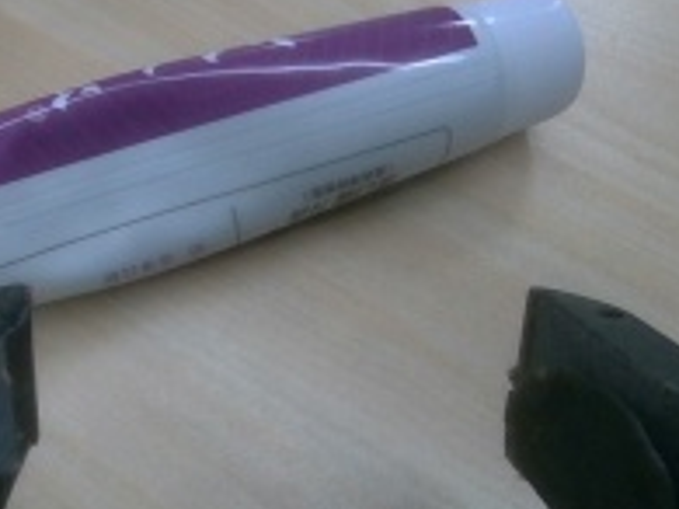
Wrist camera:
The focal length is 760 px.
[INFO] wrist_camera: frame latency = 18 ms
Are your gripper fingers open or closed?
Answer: Open, spread apart
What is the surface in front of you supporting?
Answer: A white and purple tube is lying on the surface.
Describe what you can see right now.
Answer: A white and purple tube with a white cap lies on a light wood-look surface, with two dark gripper fingers at the lower edges of the view.
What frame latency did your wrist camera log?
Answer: The logged frame latency was 18 ms.
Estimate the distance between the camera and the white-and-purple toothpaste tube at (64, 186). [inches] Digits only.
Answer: 5.0
